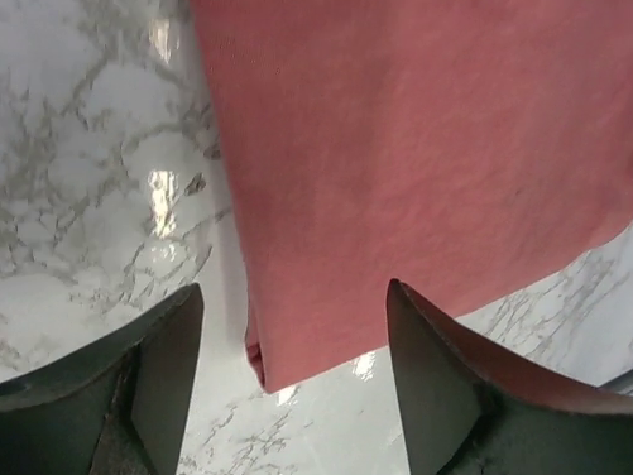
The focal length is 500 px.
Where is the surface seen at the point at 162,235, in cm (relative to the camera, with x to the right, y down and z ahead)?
(-5.1, -0.1, 16.2)

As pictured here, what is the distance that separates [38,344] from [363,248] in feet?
0.376

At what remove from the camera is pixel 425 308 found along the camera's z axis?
0.120 m

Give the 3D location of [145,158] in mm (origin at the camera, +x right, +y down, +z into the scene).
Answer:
(-51, -24, 146)

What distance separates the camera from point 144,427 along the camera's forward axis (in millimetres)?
91

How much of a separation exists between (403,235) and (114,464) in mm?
132

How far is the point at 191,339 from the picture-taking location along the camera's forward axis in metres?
0.131

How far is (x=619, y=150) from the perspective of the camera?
25.2 centimetres

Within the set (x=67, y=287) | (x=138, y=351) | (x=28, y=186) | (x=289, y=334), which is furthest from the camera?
(x=289, y=334)

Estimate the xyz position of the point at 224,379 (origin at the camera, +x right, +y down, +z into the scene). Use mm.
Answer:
(-40, 62, 214)

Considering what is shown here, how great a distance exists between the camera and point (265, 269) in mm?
165

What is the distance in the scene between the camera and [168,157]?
0.150 m

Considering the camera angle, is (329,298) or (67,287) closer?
(67,287)

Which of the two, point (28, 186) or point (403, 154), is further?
point (403, 154)

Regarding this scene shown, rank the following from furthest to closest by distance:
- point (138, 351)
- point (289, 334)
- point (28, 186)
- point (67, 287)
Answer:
point (289, 334) > point (67, 287) > point (28, 186) > point (138, 351)

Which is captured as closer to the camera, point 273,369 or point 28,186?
point 28,186

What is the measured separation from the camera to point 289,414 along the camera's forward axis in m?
0.255

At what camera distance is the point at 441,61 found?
160 millimetres

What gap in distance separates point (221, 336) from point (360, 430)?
144 millimetres

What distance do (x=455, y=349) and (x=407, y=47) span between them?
0.325ft

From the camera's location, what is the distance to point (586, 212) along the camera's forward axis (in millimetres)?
256

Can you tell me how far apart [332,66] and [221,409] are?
15.9 cm
